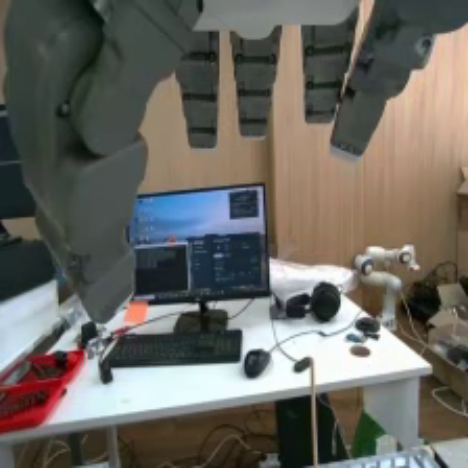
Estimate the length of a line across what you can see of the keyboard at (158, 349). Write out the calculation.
Physical size ~ 43.6 cm
Opposite edges: (111, 352), (240, 346)
Size in pixels = sqrt((240 - 111)**2 + (352 - 346)**2) = 129 px
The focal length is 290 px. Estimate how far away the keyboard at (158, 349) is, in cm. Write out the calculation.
Depth = focal length * physical size / size in pixels = 290 * 43.6 / 129 = 98.0 cm
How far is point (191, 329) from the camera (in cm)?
106.8
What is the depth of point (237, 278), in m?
1.09
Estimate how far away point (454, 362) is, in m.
1.90
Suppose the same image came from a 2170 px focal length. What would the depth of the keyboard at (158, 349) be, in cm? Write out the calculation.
Depth = focal length * physical size / size in pixels = 2170 * 43.6 / 129 = 733.4 cm
